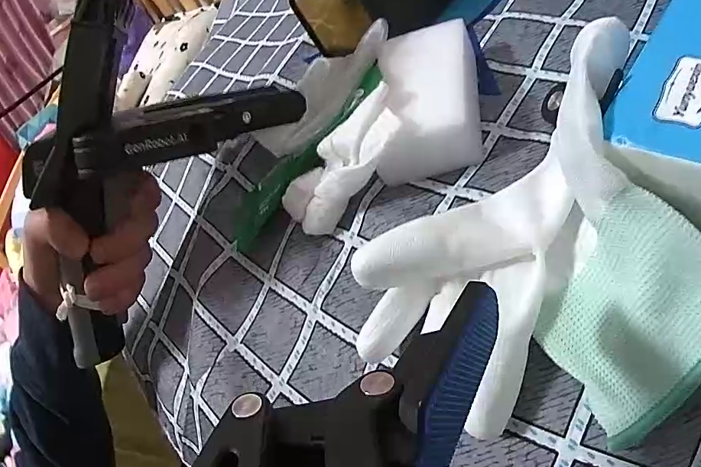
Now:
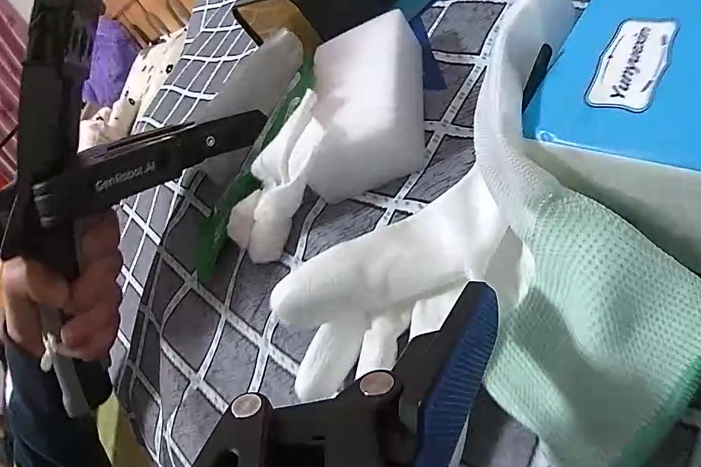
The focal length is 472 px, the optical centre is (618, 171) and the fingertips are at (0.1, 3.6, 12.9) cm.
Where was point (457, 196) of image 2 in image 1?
[526, 186]
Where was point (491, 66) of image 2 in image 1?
[575, 83]
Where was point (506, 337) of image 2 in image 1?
[566, 302]
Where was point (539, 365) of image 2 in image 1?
[592, 327]
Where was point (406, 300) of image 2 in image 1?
[475, 270]
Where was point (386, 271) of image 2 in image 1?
[462, 244]
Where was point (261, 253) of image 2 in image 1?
[316, 226]
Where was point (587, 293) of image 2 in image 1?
[640, 270]
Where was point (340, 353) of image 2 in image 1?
[405, 315]
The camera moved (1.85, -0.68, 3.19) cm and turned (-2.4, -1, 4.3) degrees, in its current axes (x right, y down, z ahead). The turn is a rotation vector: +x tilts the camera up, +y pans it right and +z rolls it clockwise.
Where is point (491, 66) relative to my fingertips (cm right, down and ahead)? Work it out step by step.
Same point in image 1: (575, 83)
Lens distortion: small
Corrected for the turn = (575, 83) rotated by (2.4, 1, -4.3) degrees = (576, 66)
Disparity in x = 576 - 491 = 85 px
Pixels from centre = 576 - 618 = -42 px
Depth = (focal length * move right - pixels from centre * move ahead) / disparity = (472 * 1.85 - (-42) * 3.19) / 85 = (873.2 - (-133.98)) / 85 = 1007.18 / 85 = 11.8 cm
Right of the camera = (x - centre x) * depth / focal length = (491 - 618) * 11.8 / 472 = -3.2 cm
Down from the camera = (y - centre y) * depth / focal length = (66 - 171) * 11.8 / 472 = -2.6 cm
From the fingertips = (right, down, depth) - fingertips = (-3.2, -2.6, 11.8) - (0.1, 3.6, 12.9) = (-3.3, -6.2, -1.1) cm
If I closed now, would that point be between the fingertips? no
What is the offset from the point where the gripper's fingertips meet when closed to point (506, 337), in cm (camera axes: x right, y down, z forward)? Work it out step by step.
Same point in image 1: (566, 302)
Lens distortion: small
Corrected for the turn = (566, 302) rotated by (2.4, 1, -4.3) degrees = (584, 284)
Disparity in x = 584 - 506 = 78 px
Pixels from centre = 584 - 618 = -34 px
Depth = (focal length * move right - pixels from centre * move ahead) / disparity = (472 * 1.85 - (-34) * 3.19) / 78 = (873.2 - (-108.46)) / 78 = 981.66 / 78 = 12.6 cm
Right of the camera: about -3.2 cm
Down from the camera: about 4.8 cm
From the fingertips = (right, down, depth) - fingertips = (-3.2, 4.8, 12.6) - (0.1, 3.6, 12.9) = (-3.3, 1.2, -0.3) cm
If I closed now, would that point be between the fingertips? maybe
